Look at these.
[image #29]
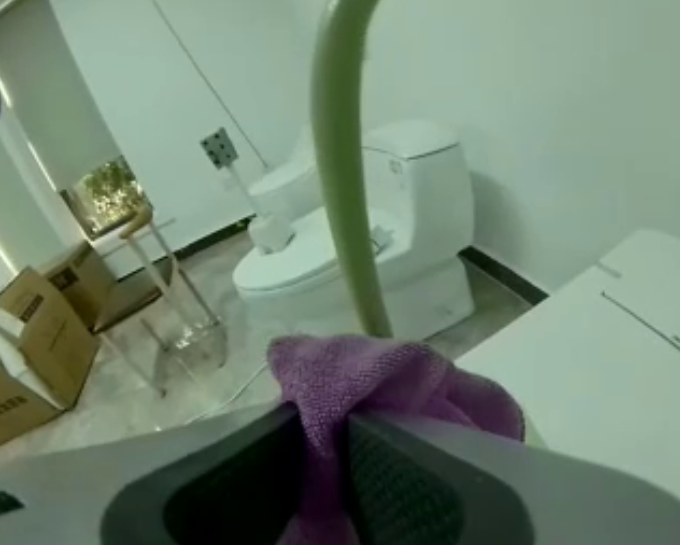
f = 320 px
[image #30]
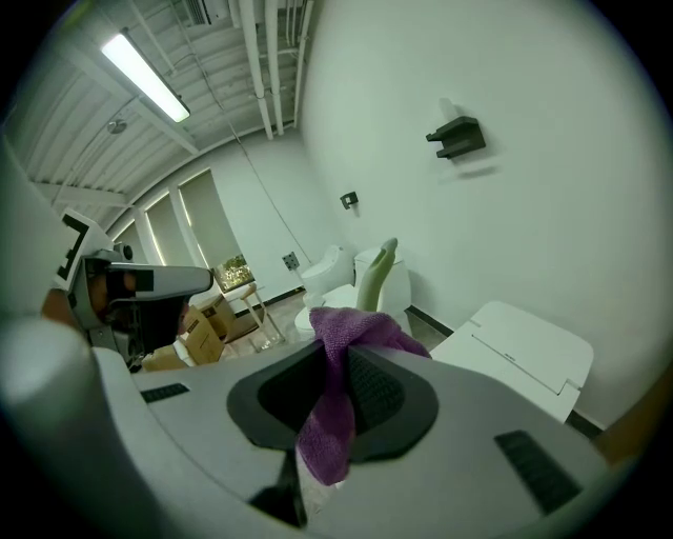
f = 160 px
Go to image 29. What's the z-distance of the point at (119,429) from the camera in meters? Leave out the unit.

1.18

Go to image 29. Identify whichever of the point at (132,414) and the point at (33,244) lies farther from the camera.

point at (33,244)

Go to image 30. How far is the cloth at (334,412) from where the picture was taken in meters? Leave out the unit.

0.09

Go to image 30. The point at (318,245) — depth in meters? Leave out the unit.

2.55

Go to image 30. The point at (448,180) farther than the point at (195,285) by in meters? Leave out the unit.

0.39

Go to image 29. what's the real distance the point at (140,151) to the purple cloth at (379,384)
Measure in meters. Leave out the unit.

2.69

